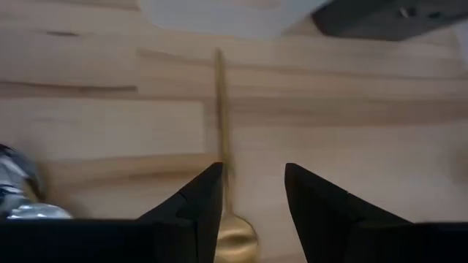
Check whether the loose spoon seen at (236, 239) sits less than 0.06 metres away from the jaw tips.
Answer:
No.
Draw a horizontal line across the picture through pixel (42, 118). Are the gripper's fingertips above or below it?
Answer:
Below.
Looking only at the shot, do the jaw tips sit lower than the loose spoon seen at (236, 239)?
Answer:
No.
